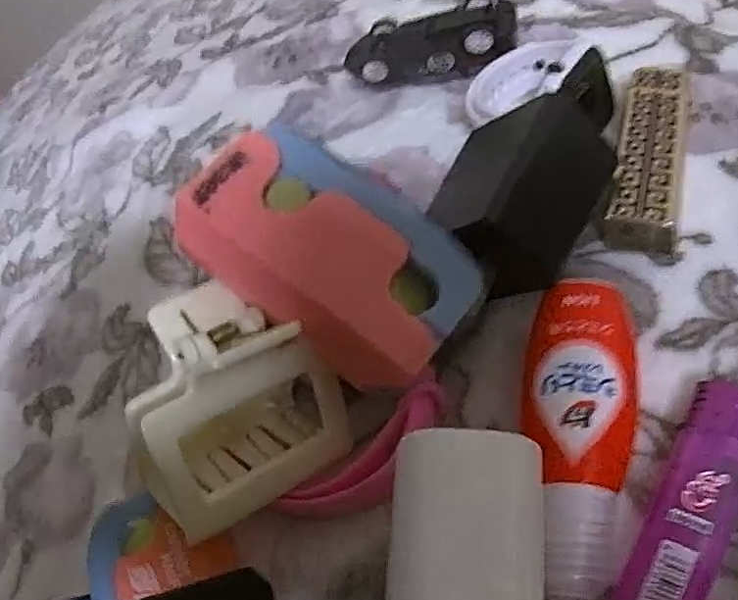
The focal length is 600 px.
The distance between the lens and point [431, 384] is 145 mm.
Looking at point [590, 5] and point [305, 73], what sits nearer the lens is point [590, 5].
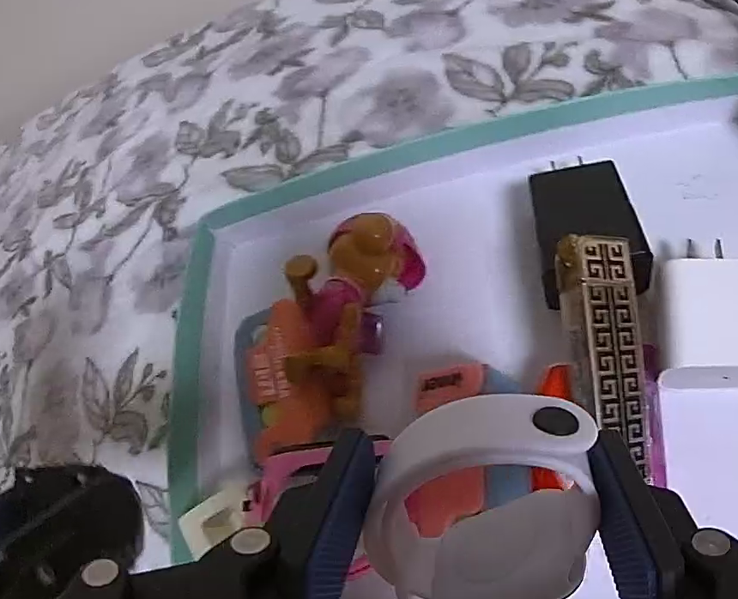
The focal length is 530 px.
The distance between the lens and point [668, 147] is 211 mm.
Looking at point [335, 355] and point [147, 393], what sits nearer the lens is point [335, 355].
